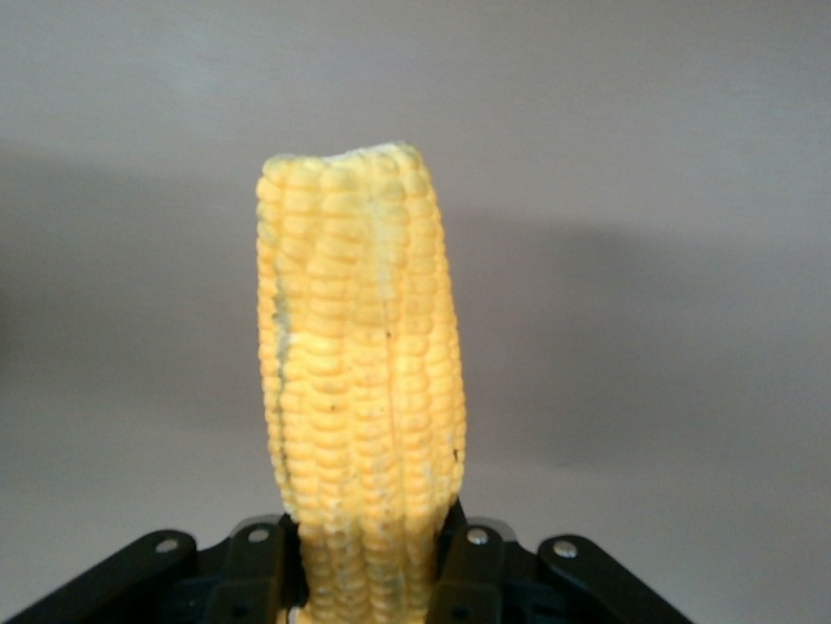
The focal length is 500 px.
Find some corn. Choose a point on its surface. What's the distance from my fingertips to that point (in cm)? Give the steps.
Where the fingertips would meet: at (385, 497), depth ~ 16.4 cm
Corn: at (356, 317), depth ~ 10.6 cm
Forward = object depth - fingertip depth = 10.6 - 16.4 = -5.8 cm
Right of the fingertips ~ -0.2 cm
Down from the fingertips ~ -5.9 cm
Total distance = sqrt(forward**2 + right**2 + down**2) = sqrt((-5.8)**2 + (-0.2)**2 + (-5.9)**2) = 8.3 cm
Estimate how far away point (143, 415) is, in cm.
35.0
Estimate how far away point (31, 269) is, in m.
0.320
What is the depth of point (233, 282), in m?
0.320
